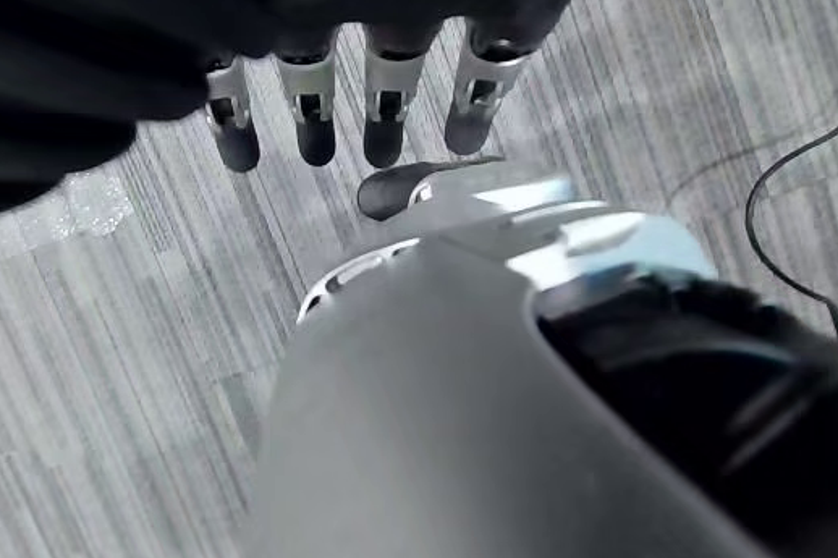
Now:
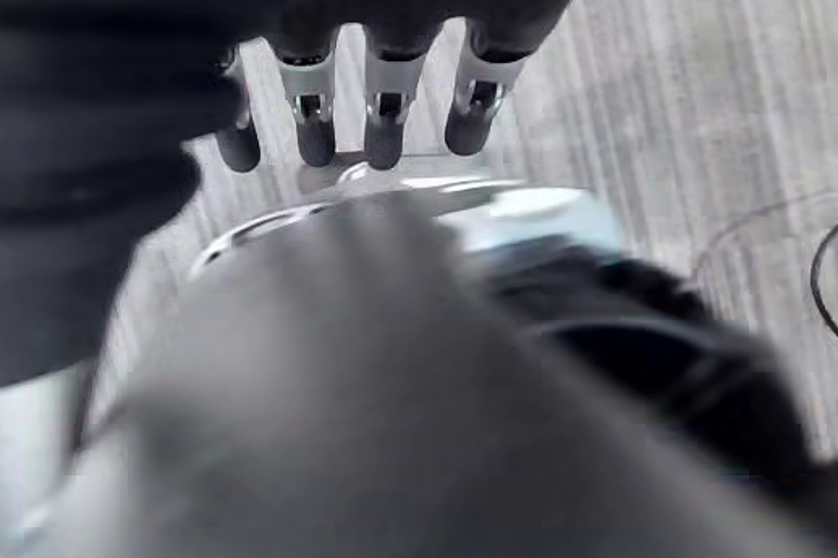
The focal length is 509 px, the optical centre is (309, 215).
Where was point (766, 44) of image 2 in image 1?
[722, 8]
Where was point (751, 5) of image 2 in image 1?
out of view
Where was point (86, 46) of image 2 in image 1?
on the gripper
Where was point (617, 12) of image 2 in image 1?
out of view
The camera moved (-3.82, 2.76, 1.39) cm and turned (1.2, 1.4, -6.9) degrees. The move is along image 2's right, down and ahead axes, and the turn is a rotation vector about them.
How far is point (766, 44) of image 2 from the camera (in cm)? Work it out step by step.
Same point in image 1: (722, 8)
Lens distortion: small
Without the rotation = (722, 8) rotated by (-1.2, -1.4, 6.9) degrees = (719, 73)
Shift in x = 719 − 766 = -47 px
Pixels from centre = 719 − 309 = 410 px
Depth = (focal length × move right − pixels from centre × move ahead) / shift = (509 × (-3.82) − 410 × 1.39) / (-47) = (-1944.38 − 569.9) / (-47) = -2514.28 / (-47) = 53.5 cm
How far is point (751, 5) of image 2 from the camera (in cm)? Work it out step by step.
Same point in image 1: out of view, so can't triangulate
Estimated depth ≈ 54.2 cm
